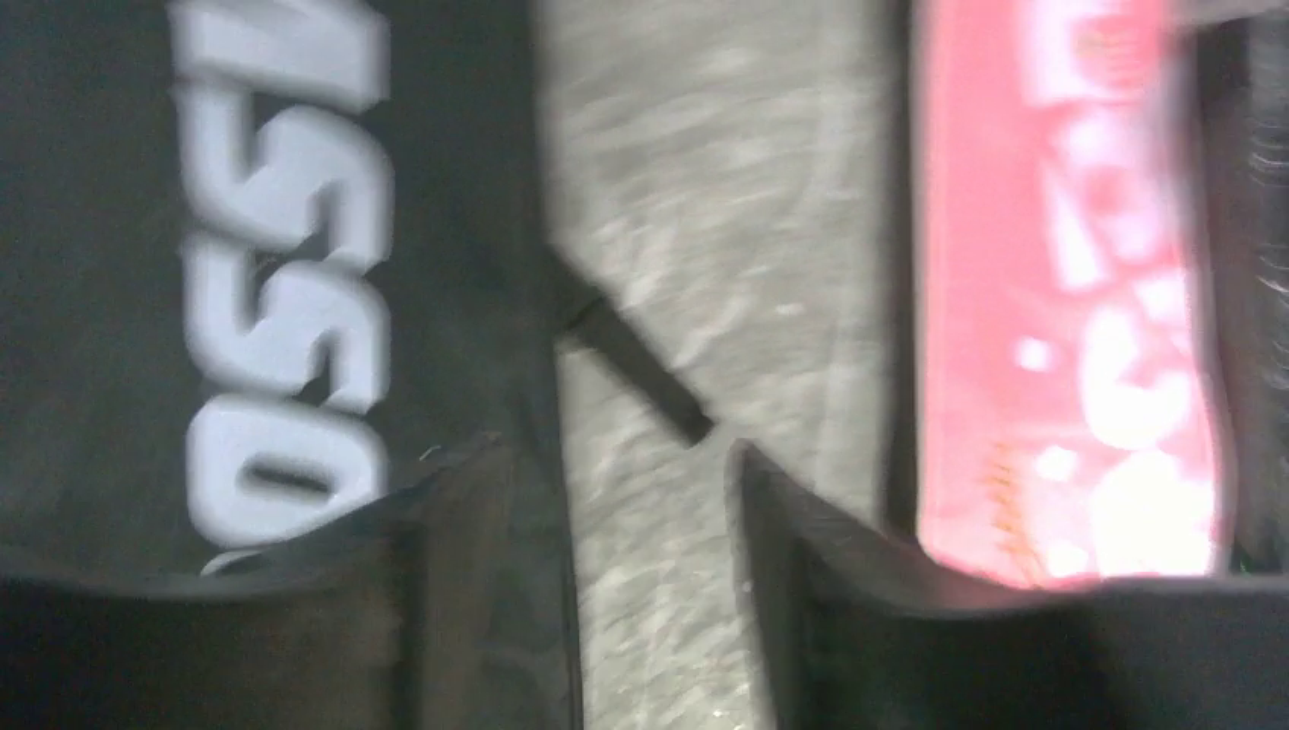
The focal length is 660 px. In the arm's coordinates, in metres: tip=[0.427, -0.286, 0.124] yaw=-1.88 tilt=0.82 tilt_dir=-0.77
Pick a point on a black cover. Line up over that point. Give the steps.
Black cover: at (126, 224)
Spot straight below the gripper: (510, 374)
Error right in the picture: about -0.105 m
Error up in the picture: about 0.049 m
Picture right, in the arm's axes = (cos(yaw), sin(yaw)) = (cos(-1.88), sin(-1.88)) = (-0.304, -0.953)
Picture up, in the arm's axes = (-sin(yaw), cos(yaw)) = (0.953, -0.304)
Move = error right * picture right + error up * picture up = -0.105 * (-0.304, -0.953) + 0.049 * (0.953, -0.304) = (0.079, 0.085) m
New position = tip + move = (0.427, -0.286) + (0.079, 0.085) = (0.506, -0.201) m
Length of the move = sqrt(0.079^2 + 0.085^2) = 0.116 m
Already lined up (within 0.02 m)? 0.116 >= 0.02, so no
